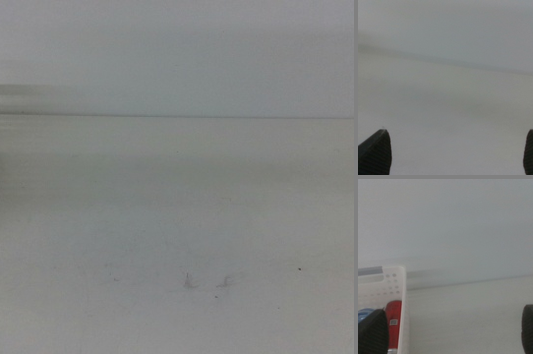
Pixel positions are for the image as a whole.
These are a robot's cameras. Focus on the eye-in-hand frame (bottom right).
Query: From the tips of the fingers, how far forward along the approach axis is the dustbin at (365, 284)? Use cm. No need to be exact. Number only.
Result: 35
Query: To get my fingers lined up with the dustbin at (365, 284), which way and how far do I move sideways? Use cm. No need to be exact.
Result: left 19
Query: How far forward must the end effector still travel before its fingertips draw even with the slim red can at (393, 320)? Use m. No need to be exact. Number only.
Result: 0.30
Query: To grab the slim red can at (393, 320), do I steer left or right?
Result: left
